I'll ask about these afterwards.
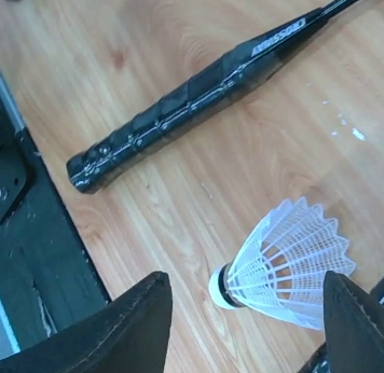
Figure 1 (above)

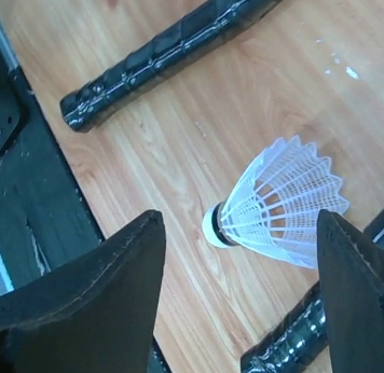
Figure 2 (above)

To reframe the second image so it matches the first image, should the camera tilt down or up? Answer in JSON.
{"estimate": "up"}
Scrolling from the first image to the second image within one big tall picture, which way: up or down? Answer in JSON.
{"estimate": "down"}
